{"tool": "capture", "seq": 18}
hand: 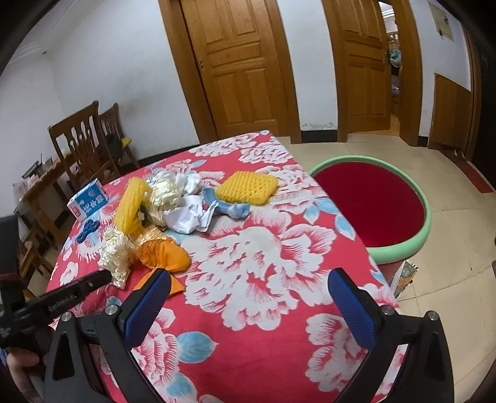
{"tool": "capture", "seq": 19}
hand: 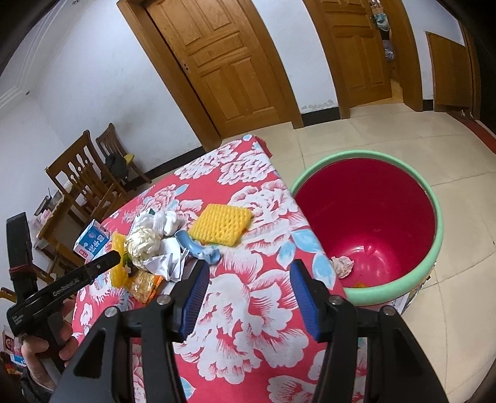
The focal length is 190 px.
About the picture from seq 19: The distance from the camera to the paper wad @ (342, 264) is 39 centimetres.
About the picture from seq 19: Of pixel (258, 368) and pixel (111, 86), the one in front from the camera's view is pixel (258, 368).
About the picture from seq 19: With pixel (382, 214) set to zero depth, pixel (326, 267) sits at -15 centimetres.
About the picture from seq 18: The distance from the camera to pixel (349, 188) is 37 centimetres.
